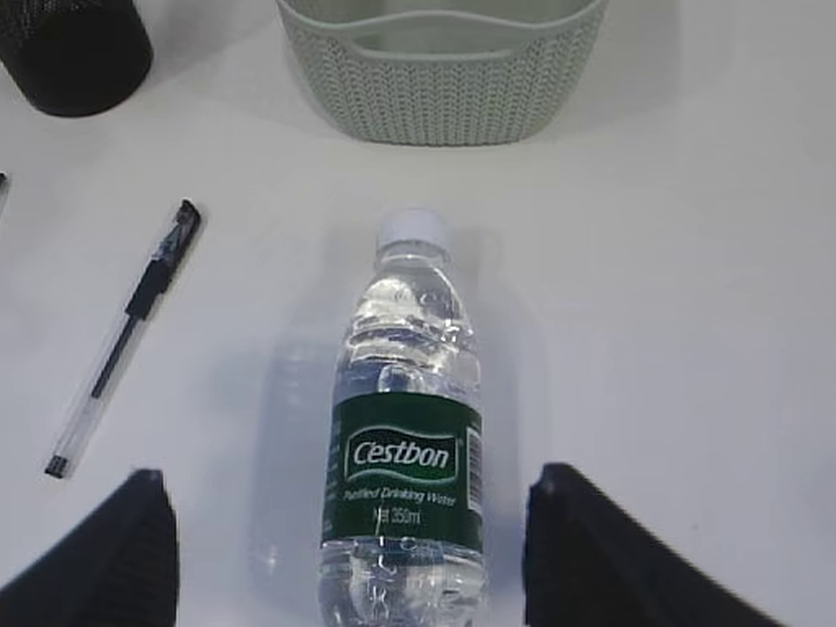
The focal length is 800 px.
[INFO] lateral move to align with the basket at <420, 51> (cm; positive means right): 3.7
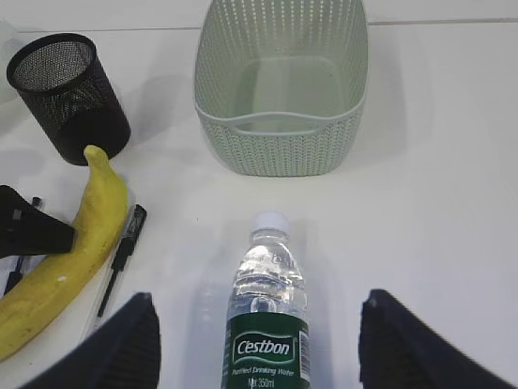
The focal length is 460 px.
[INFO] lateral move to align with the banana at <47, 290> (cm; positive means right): -16.5
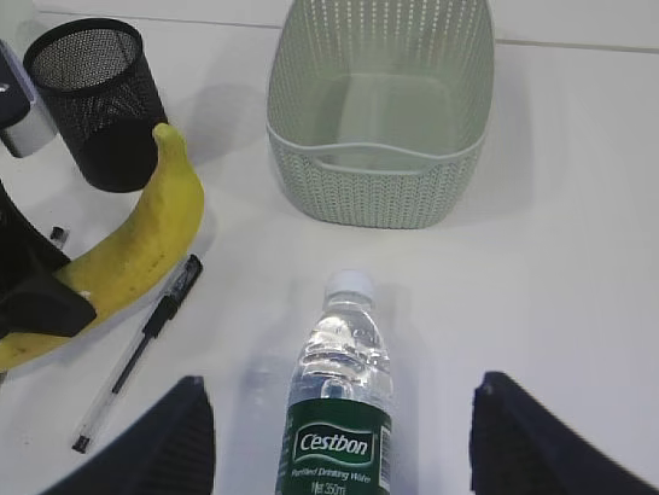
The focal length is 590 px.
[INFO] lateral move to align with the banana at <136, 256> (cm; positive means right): -11.2
